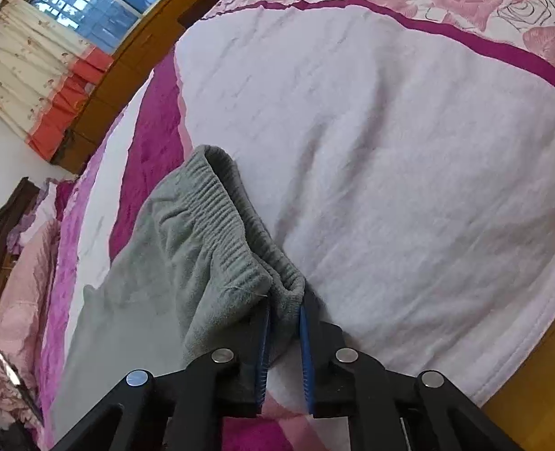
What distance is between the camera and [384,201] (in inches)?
4.23

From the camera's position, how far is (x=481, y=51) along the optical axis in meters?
0.095

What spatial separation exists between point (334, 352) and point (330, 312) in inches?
1.09

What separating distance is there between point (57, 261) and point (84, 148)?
1674 mm

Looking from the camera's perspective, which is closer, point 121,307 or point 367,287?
point 367,287

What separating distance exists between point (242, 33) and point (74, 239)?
72.6 cm

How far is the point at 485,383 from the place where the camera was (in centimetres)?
6.2

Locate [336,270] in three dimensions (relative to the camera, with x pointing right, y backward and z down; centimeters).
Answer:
(2.4, -11.0, 1.8)

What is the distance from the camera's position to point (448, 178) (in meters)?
0.094

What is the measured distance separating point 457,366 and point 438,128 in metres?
0.097

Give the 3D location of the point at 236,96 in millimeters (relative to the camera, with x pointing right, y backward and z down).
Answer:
(-38, -238, -120)

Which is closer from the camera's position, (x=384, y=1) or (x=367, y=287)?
(x=367, y=287)

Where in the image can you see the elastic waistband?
[224,216]

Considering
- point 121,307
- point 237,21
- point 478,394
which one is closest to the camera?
point 478,394

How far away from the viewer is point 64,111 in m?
1.865

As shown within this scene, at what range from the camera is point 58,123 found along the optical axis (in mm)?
1860

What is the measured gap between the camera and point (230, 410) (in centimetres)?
6.4

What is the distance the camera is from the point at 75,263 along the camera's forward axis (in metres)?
0.548
